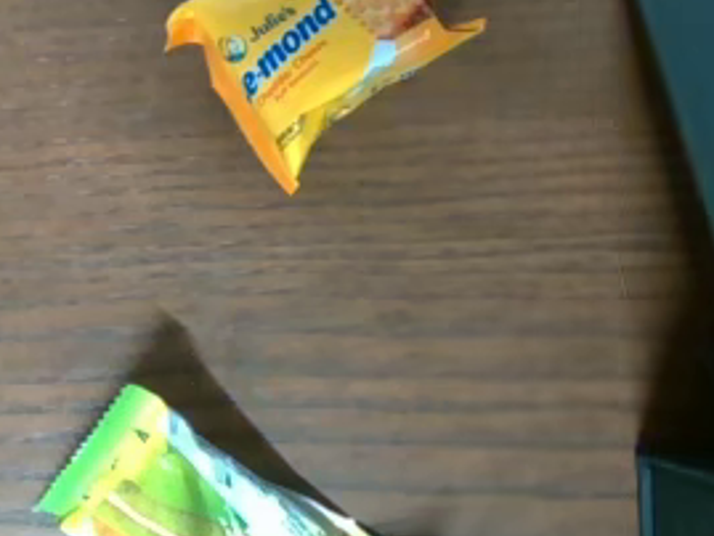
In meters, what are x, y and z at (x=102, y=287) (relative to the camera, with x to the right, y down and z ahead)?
(-0.076, 0.006, 0.252)

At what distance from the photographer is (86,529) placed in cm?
23.5

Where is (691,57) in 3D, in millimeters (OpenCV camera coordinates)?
(91, -58, 244)

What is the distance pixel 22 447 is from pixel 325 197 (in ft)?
0.38

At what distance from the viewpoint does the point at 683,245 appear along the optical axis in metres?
0.27

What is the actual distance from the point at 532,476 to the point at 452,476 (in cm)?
2.4

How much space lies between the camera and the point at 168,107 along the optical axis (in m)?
0.26

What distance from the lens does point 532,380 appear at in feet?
0.86

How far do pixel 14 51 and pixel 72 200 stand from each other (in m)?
0.05

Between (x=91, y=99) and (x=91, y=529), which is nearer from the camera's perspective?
(x=91, y=529)

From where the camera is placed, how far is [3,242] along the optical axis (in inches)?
9.85

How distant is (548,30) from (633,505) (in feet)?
0.48

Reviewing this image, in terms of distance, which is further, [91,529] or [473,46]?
[473,46]

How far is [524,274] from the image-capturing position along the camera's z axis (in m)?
0.27

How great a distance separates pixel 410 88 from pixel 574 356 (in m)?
0.10

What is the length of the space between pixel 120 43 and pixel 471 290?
0.13 meters

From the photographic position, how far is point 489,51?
0.27m

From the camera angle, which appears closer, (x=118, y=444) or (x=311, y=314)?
(x=118, y=444)

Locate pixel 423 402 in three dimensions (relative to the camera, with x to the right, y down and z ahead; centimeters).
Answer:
(1.9, 4.0, 26.0)

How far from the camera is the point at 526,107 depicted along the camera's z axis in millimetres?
269

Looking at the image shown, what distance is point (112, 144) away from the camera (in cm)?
25.5
